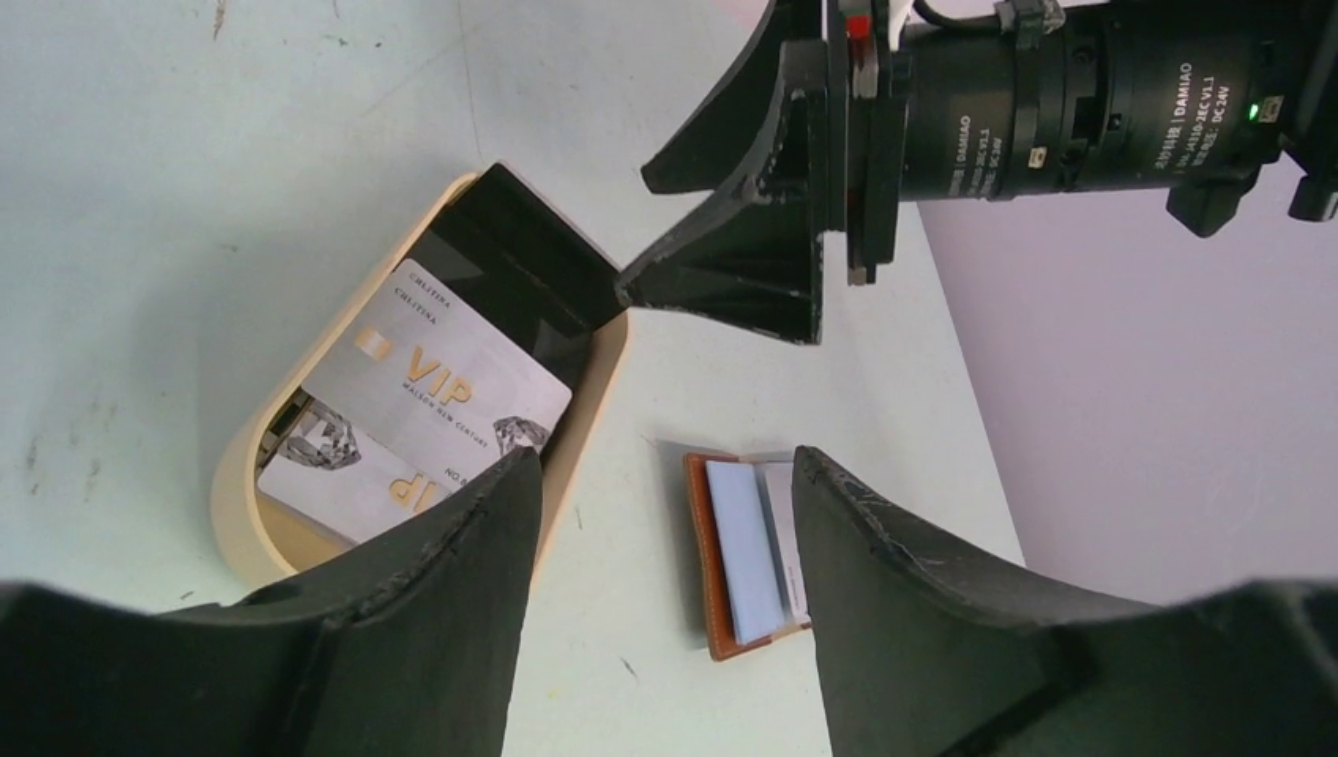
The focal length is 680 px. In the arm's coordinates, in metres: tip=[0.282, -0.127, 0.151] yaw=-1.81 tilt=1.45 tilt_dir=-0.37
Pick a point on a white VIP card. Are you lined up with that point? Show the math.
White VIP card: at (425, 374)
Going straight down, the gripper lands at: (372, 573)
Error right in the picture ≈ -0.009 m (measured in the arm's xy plane; from this camera angle, the point appears right of the landing spot)
Error up in the picture ≈ 0.064 m
Picture right, in the arm's axes = (cos(yaw), sin(yaw)) = (cos(-1.81), sin(-1.81)) = (-0.237, -0.972)
Picture up, in the arm's axes = (-sin(yaw), cos(yaw)) = (0.972, -0.237)
Move = error right × picture right + error up × picture up = -0.009 × (-0.237, -0.972) + 0.064 × (0.972, -0.237) = (0.064, -0.006) m
Goal = tip + move = (0.282, -0.127) + (0.064, -0.006) = (0.346, -0.133) m
Distance to move = √(0.064² + (-0.006)²) = 0.064 m
Lined up (within 0.02 m)? 0.064 ≥ 0.02, so no
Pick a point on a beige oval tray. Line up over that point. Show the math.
Beige oval tray: at (257, 543)
Going straight down, the gripper lands at: (372, 573)
Error right in the picture ≈ -0.050 m
Error up in the picture ≈ -0.008 m (measured in the arm's xy plane; from this camera angle, the point appears above the landing spot)
Picture right, in the arm's axes = (cos(yaw), sin(yaw)) = (cos(-1.81), sin(-1.81)) = (-0.237, -0.972)
Picture up, in the arm's axes = (-sin(yaw), cos(yaw)) = (0.972, -0.237)
Move = error right × picture right + error up × picture up = -0.050 × (-0.237, -0.972) + (-0.008) × (0.972, -0.237) = (0.004, 0.050) m
Goal = tip + move = (0.282, -0.127) + (0.004, 0.050) = (0.286, -0.077) m
Distance to move = √(0.004² + 0.050²) = 0.050 m
Lined up already (within 0.02 m)? 0.050 ≥ 0.02, so no
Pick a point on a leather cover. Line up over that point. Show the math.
Leather cover: at (721, 642)
Going straight down, the gripper lands at: (372, 573)
Error right in the picture ≈ 0.170 m
Error up in the picture ≈ -0.007 m
Picture right, in the arm's axes = (cos(yaw), sin(yaw)) = (cos(-1.81), sin(-1.81)) = (-0.237, -0.972)
Picture up, in the arm's axes = (-sin(yaw), cos(yaw)) = (0.972, -0.237)
Move = error right × picture right + error up × picture up = 0.170 × (-0.237, -0.972) + (-0.007) × (0.972, -0.237) = (-0.047, -0.164) m
Goal = tip + move = (0.282, -0.127) + (-0.047, -0.164) = (0.235, -0.291) m
Distance to move = √((-0.047)² + (-0.164)²) = 0.171 m
Lined up already (within 0.02 m)? 0.171 ≥ 0.02, so no
